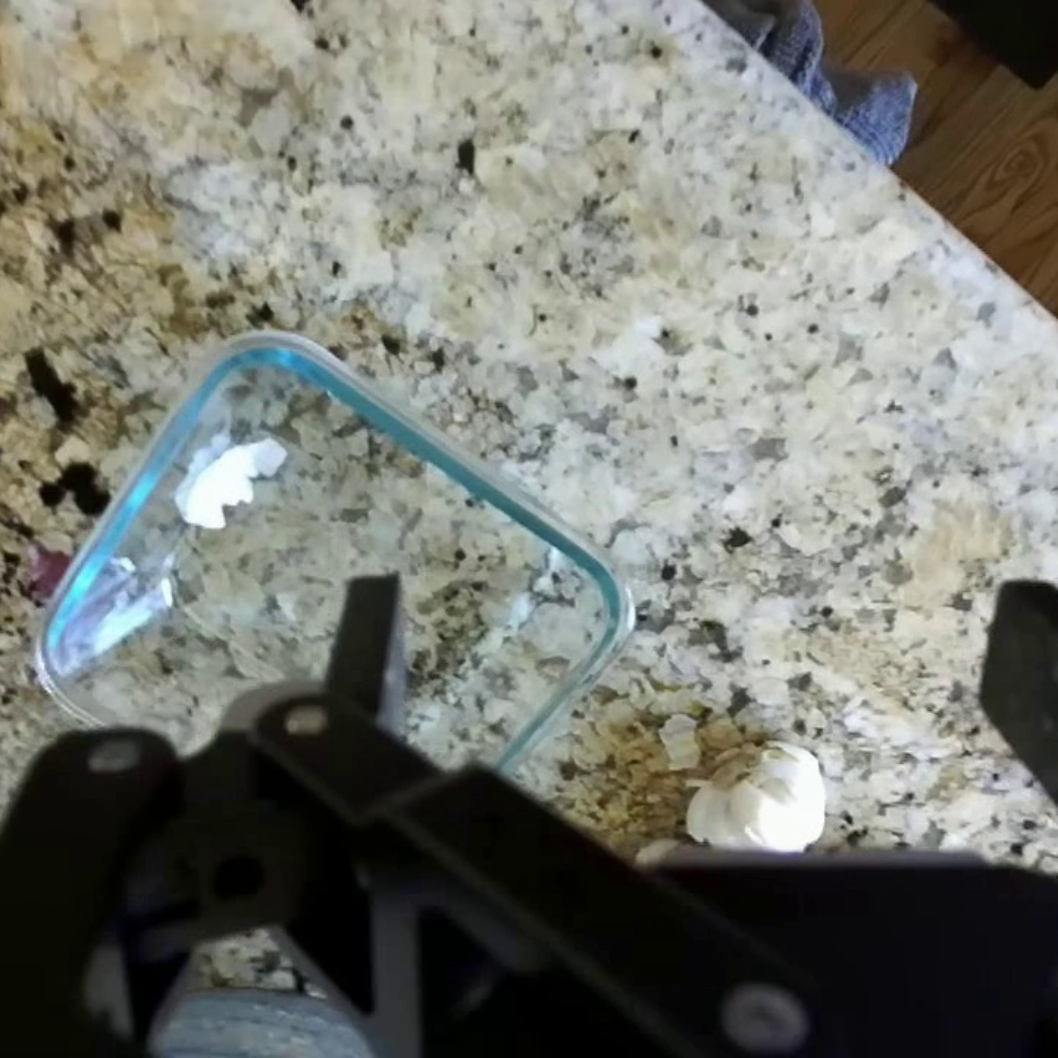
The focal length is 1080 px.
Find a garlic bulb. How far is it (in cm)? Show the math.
Location: (757, 810)
Opposite edges: (695, 792), (824, 799)
Apparent size = √((824 − 695)² + (799 − 792)²) = 129 px
Physical size ≈ 4.9 cm
Distance = focal length × physical size / apparent size = 1080 × 4.9 / 129 = 41.0 cm
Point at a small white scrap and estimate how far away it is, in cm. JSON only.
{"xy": [215, 487], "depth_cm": 40.4}
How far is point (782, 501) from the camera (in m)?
0.397
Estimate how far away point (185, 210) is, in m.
0.378
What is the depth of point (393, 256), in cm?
37.7
